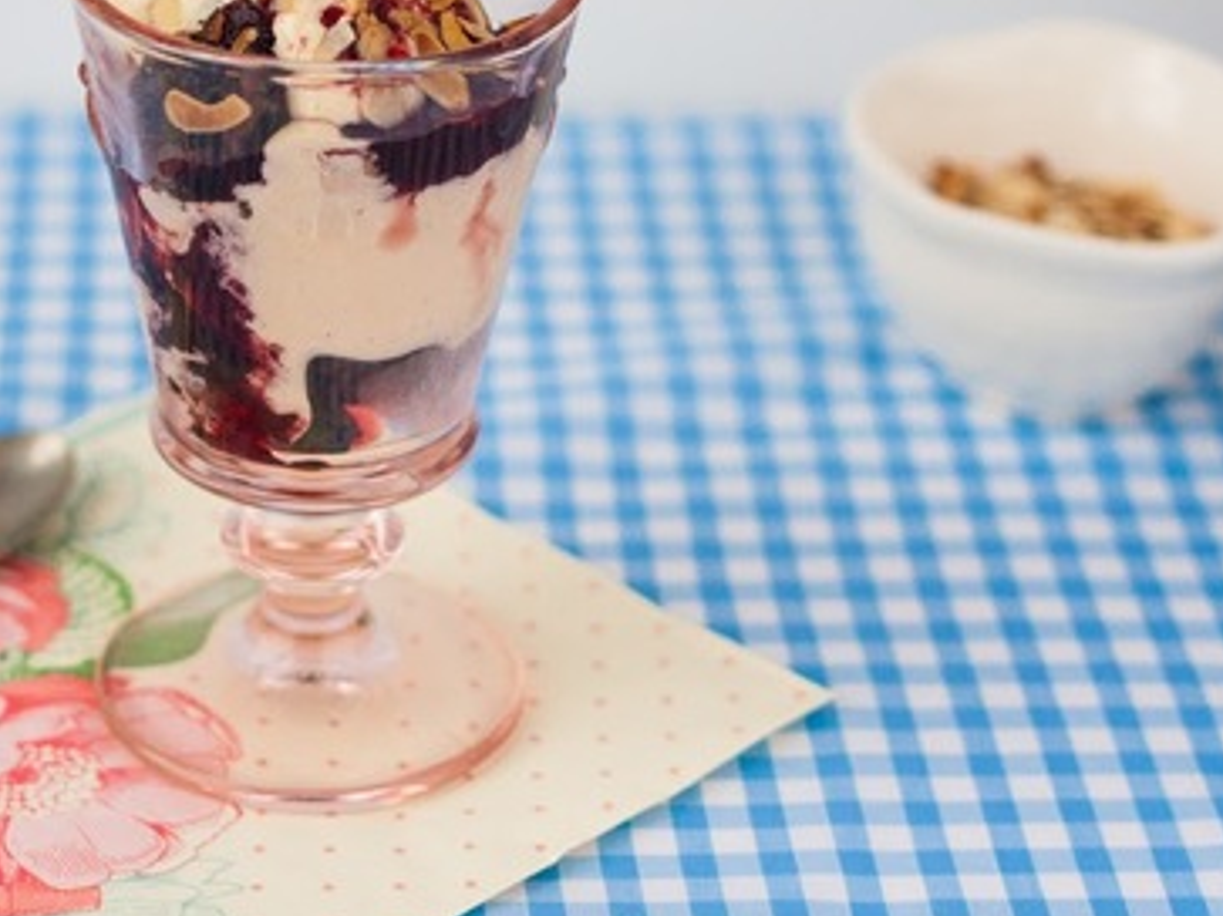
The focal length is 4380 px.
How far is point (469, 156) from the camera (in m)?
0.691
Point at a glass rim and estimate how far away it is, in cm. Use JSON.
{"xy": [335, 65], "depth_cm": 67.1}
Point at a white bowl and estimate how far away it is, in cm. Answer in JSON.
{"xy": [1056, 277], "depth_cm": 84.9}
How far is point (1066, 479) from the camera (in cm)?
85.3
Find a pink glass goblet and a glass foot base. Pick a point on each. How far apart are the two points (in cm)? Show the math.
Pink glass goblet: at (325, 331), depth ≈ 70.2 cm
Glass foot base: at (318, 695), depth ≈ 76.7 cm
Offset in the image plane ≈ 6.4 cm
Depth offset = 76.7 - 70.2 = 6.5 cm
Straight-line distance = √(offset in the image plane² + depth offset²) = √(6.4² + 6.5²) = 9.1 cm
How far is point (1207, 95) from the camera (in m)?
0.909
